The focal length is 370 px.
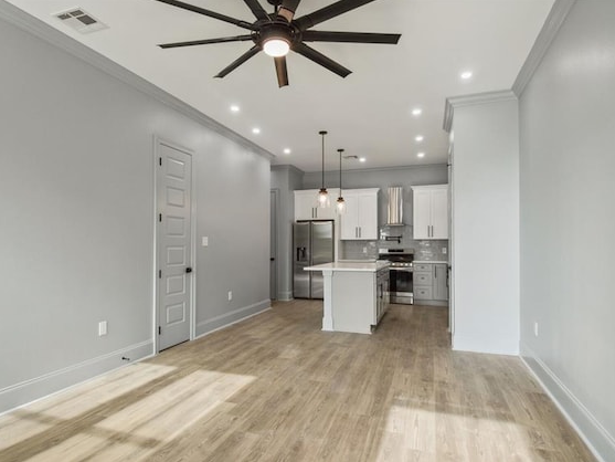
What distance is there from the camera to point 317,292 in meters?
7.99

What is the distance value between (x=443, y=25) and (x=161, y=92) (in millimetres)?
2961

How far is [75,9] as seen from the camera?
8.63ft

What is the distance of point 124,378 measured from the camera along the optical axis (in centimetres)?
331

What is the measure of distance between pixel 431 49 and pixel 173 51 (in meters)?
2.28

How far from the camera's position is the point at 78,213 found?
3182 mm

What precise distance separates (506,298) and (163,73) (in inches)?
173

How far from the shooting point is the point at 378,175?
28.0 ft

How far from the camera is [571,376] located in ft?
8.63

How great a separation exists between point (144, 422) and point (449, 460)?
6.50 ft

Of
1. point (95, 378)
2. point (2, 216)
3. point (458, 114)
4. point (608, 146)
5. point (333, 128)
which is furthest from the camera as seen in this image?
point (333, 128)

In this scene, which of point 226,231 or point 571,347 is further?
point 226,231

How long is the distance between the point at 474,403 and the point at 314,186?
6700mm

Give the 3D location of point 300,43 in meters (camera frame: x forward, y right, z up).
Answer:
(2.46, -0.05, 1.26)

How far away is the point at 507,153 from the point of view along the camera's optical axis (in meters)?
4.23

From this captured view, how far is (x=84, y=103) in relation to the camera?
326 centimetres

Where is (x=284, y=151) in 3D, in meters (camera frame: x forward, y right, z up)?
(6.90, -0.44, 1.49)

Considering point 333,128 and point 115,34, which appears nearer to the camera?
point 115,34

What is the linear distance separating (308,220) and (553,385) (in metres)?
5.80

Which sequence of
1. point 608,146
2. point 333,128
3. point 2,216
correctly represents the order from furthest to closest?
point 333,128, point 2,216, point 608,146

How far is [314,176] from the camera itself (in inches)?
355

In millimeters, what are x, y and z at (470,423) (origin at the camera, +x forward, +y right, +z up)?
(2556, 1121, -1324)

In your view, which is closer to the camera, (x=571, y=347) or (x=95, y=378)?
(x=571, y=347)
